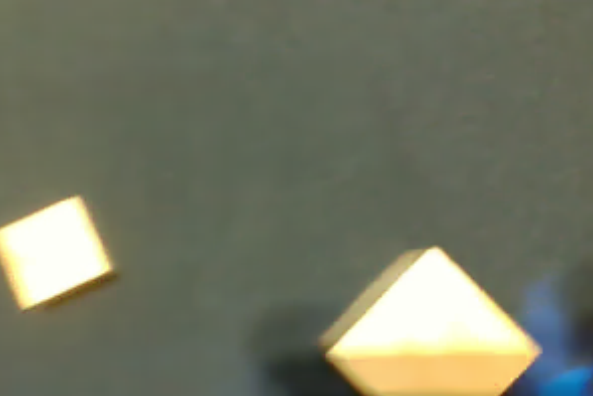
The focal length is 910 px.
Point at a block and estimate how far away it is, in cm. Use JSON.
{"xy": [51, 250], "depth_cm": 32.1}
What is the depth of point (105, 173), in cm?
35.2
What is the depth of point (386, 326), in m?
0.300
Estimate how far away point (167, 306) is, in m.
0.349
